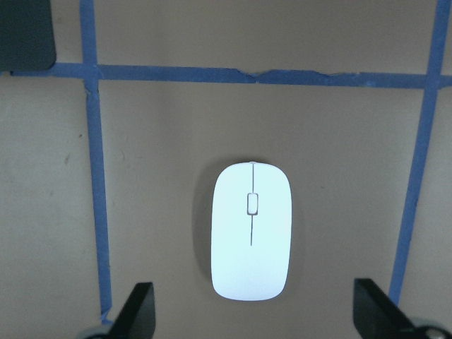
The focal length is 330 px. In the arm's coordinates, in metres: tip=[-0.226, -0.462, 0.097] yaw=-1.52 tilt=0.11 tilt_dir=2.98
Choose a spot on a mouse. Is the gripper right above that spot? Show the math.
Mouse: pixel (251, 204)
Where the gripper would land: (247, 230)
Error right in the picture: about 0.003 m
Error up in the picture: about 0.019 m
Picture right, in the arm's axes = (cos(yaw), sin(yaw)) = (cos(-1.52), sin(-1.52)) = (0.051, -0.999)
Picture up, in the arm's axes = (-sin(yaw), cos(yaw)) = (0.999, 0.051)
Move = error right * picture right + error up * picture up = 0.003 * (0.051, -0.999) + 0.019 * (0.999, 0.051) = (0.019, -0.002) m
Goal = tip + move = (-0.226, -0.462) + (0.019, -0.002) = (-0.207, -0.464) m
Distance to move = sqrt(0.019^2 + (-0.002)^2) = 0.019 m
Lined up (within 0.02 m)? 0.019 < 0.02, so yes
